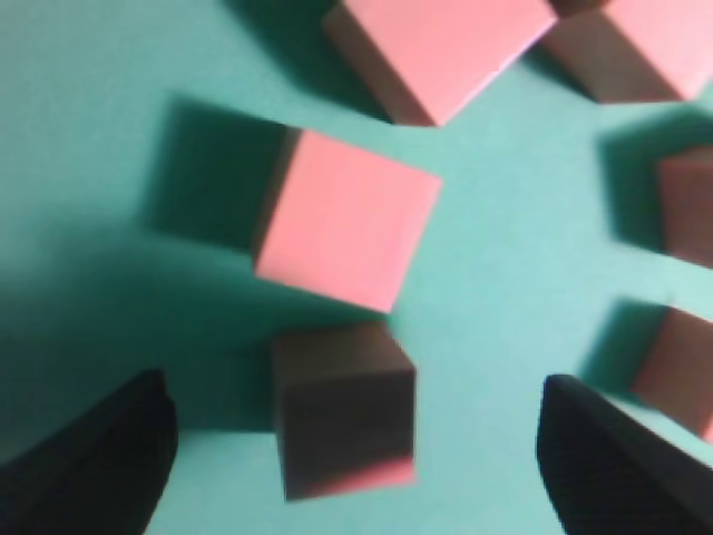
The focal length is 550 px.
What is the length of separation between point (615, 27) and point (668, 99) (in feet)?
0.077

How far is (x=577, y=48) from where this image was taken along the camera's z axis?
0.129 m

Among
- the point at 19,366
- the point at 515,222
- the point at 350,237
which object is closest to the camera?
the point at 350,237

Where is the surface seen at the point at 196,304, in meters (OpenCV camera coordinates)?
(-0.040, 0.014, 0.134)

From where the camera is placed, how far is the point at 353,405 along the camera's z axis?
11.8cm

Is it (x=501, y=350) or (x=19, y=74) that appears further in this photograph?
(x=501, y=350)

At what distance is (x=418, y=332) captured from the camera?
150 mm

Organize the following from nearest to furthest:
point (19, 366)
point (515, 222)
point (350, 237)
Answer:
point (350, 237) < point (19, 366) < point (515, 222)

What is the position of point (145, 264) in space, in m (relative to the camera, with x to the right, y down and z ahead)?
(-0.050, 0.004, 0.129)

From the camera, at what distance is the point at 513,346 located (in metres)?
0.158

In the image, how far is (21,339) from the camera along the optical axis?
12.7cm

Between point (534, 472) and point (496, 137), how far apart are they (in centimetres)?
10.3

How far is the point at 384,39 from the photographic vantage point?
0.101 metres

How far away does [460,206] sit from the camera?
0.474 ft

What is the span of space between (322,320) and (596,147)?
0.088 m

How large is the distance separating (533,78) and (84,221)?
0.374 ft

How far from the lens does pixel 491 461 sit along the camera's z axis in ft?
0.543

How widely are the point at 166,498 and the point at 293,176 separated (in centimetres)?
9.7

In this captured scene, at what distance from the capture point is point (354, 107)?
132mm

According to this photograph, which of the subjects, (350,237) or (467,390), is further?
(467,390)

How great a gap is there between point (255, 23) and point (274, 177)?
0.034 m

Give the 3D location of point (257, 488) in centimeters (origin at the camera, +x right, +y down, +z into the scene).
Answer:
(-2.8, 6.6, 15.0)

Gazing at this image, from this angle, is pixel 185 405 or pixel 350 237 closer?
pixel 350 237
